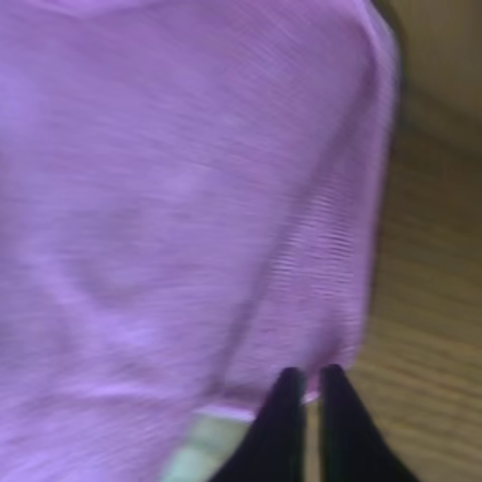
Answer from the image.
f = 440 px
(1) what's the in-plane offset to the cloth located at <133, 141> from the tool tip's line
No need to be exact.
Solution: Left: 6 centimetres, then up: 4 centimetres.
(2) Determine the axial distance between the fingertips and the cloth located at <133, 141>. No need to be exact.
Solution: 9 centimetres.
